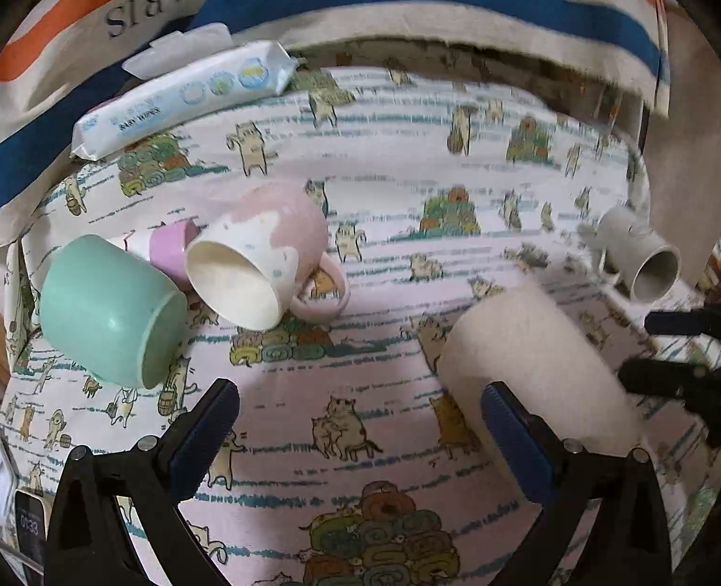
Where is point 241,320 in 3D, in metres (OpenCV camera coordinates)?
(-0.093, 0.021, 0.212)

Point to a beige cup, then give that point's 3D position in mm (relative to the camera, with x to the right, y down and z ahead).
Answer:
(538,356), at (78, 28, 108)

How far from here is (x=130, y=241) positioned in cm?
19.5

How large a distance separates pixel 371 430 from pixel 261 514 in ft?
0.261

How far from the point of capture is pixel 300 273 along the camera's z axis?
0.195 meters

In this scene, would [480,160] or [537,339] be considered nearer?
[537,339]

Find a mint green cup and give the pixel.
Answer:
(104, 314)

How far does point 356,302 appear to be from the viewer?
0.759 ft

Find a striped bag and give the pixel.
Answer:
(76, 45)

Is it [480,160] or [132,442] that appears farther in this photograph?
[480,160]

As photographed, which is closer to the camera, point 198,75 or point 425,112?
point 198,75

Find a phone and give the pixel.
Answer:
[29, 535]

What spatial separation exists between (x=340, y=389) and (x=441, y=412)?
6.4cm

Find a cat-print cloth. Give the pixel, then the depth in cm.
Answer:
(359, 432), 15.2 cm

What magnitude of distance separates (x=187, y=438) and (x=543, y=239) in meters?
0.384

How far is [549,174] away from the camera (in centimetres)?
29.7

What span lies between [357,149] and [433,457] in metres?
0.245

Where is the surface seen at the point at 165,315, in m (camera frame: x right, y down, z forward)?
(-0.120, 0.013, 0.149)

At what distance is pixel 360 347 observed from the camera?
19.8cm

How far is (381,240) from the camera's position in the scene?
11.65 inches

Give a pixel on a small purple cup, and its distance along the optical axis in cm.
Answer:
(170, 248), 20.1 cm

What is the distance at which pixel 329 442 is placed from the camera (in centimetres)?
14.7

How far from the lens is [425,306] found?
0.226 m
